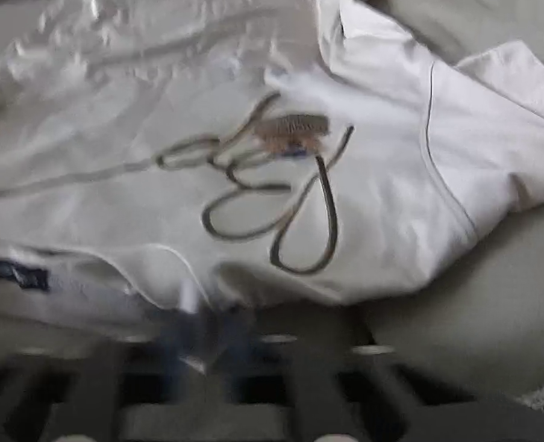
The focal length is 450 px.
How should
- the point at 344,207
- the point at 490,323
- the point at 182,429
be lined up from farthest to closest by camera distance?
the point at 344,207 → the point at 490,323 → the point at 182,429

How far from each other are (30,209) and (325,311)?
0.162 m

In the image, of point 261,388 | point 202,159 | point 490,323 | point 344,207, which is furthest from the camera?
point 202,159

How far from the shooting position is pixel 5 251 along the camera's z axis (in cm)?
16.0

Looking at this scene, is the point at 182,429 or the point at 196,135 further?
the point at 196,135

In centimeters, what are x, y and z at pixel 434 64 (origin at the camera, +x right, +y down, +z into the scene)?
(10.7, -10.0, 26.8)

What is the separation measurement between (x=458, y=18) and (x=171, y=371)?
0.358m

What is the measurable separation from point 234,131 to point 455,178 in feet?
0.457

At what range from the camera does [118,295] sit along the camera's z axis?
157 mm

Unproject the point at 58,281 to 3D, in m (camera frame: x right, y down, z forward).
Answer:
(-0.080, 0.023, 0.158)

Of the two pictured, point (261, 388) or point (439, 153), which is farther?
point (439, 153)

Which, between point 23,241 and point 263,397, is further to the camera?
point 23,241

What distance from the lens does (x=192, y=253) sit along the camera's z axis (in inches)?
7.77

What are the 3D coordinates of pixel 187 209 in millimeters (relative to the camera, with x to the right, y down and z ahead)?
(-42, -6, 222)

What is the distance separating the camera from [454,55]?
300 millimetres

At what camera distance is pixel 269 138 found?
27.2 cm

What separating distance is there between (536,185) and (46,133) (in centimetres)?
30.0

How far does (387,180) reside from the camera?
0.730ft

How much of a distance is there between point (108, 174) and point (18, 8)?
0.436 meters

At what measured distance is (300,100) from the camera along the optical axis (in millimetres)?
311

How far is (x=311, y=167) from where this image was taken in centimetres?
24.6

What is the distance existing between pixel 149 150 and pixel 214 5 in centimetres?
26.7

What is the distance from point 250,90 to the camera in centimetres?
32.5
